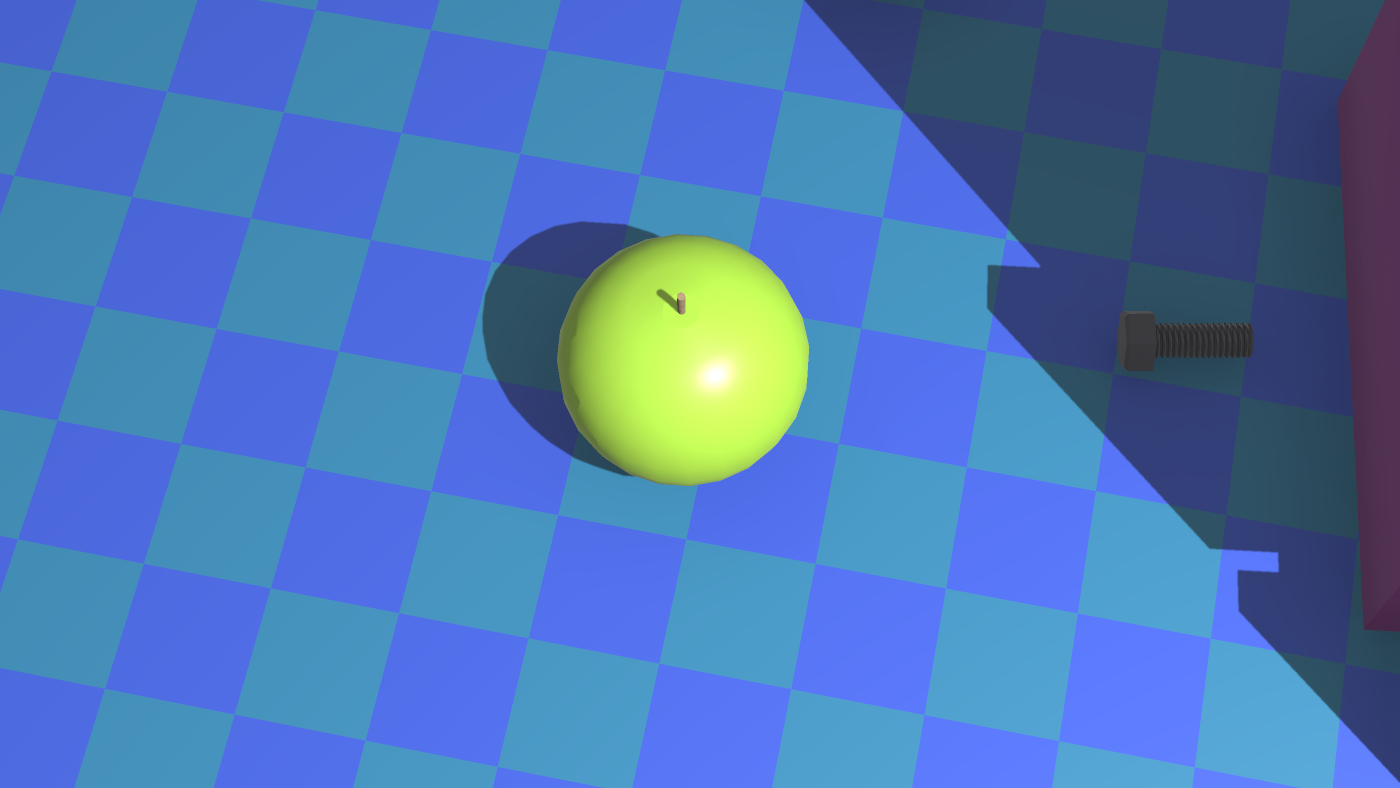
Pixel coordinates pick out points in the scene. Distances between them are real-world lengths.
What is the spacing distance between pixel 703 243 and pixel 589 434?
2.71 inches

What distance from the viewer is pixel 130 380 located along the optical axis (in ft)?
2.60

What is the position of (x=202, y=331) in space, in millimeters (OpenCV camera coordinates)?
(-167, -21, 798)

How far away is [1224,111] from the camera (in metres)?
0.83

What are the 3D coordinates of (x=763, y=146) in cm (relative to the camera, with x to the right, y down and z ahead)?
(2.2, -8.6, 82.4)

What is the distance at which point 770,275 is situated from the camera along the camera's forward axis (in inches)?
29.18

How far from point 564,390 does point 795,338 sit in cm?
7.4

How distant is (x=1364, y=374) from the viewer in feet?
2.53

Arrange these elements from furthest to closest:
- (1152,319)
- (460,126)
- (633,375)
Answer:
1. (460,126)
2. (1152,319)
3. (633,375)

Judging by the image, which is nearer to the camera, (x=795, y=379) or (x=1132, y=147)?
(x=795, y=379)

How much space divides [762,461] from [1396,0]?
24.9 centimetres

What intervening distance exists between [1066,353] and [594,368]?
0.552ft

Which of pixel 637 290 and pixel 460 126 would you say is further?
pixel 460 126

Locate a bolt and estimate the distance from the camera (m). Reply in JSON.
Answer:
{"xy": [1177, 340], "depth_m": 0.779}

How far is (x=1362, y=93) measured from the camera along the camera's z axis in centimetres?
79.3

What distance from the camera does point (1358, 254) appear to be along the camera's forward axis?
0.79m

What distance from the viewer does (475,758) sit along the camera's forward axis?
2.429 ft

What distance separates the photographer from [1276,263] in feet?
2.64
